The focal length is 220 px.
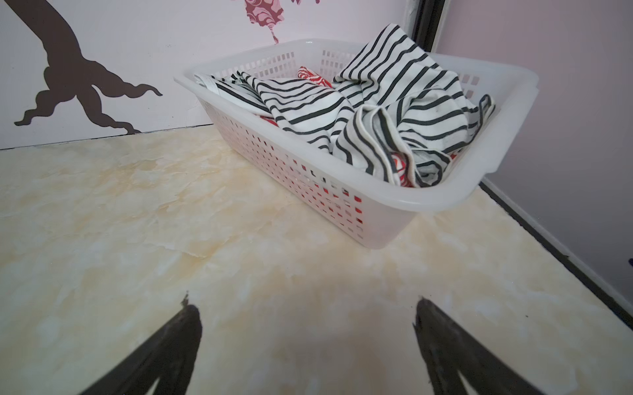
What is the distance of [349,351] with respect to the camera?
6.12 inches

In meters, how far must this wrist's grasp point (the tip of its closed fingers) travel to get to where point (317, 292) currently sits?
0.096

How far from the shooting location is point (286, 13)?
384mm

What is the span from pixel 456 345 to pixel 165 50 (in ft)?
1.649

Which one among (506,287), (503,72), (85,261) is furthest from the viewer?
(503,72)

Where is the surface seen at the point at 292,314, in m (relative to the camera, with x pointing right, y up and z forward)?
(-0.012, -0.093, 0.174)

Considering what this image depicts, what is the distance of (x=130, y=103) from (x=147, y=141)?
99mm

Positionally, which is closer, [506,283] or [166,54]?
[506,283]

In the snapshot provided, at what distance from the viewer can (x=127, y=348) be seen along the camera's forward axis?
0.162 m

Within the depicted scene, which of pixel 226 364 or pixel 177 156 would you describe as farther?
pixel 177 156

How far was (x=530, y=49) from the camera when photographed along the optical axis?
267 millimetres

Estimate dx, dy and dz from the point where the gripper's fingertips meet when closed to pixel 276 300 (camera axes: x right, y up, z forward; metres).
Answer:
(-0.025, -0.036, 0.088)

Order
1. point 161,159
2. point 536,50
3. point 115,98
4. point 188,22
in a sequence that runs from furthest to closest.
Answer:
point 115,98
point 188,22
point 161,159
point 536,50

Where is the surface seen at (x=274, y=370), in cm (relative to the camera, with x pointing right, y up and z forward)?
(-2.3, -11.5, 14.9)

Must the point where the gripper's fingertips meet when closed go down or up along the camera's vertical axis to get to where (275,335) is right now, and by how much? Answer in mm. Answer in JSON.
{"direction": "down", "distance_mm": 52}

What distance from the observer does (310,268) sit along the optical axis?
20.1cm

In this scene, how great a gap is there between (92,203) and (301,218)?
26.2 centimetres

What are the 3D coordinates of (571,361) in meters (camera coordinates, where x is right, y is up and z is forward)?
(0.173, -0.107, 0.146)

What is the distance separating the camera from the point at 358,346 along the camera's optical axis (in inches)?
6.18

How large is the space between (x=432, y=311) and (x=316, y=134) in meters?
0.182

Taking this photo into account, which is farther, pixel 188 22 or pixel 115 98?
pixel 115 98

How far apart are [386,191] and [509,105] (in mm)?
154

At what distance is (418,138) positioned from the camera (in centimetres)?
22.1

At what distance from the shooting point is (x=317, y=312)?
17.4cm

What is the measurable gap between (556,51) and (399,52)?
163 millimetres

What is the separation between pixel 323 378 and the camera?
0.476 ft

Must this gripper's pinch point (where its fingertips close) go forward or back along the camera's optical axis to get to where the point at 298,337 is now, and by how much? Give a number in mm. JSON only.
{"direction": "forward", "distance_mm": 68}
